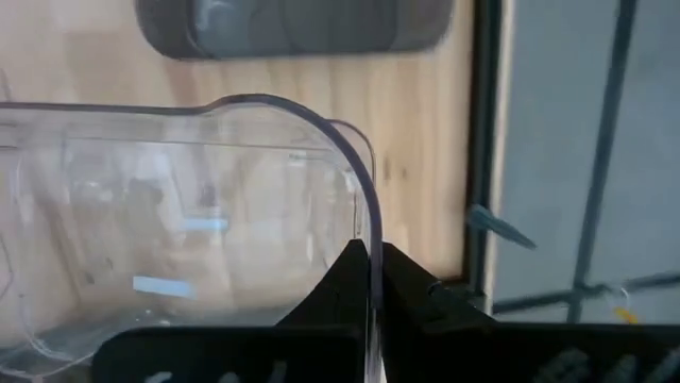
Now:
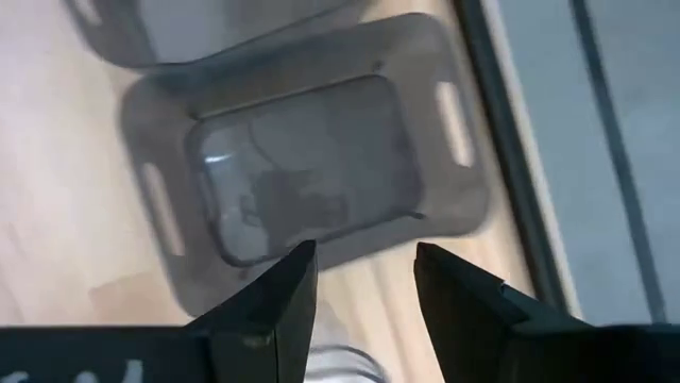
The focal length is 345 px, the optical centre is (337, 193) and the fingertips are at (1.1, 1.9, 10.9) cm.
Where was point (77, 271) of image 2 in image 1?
[51, 12]
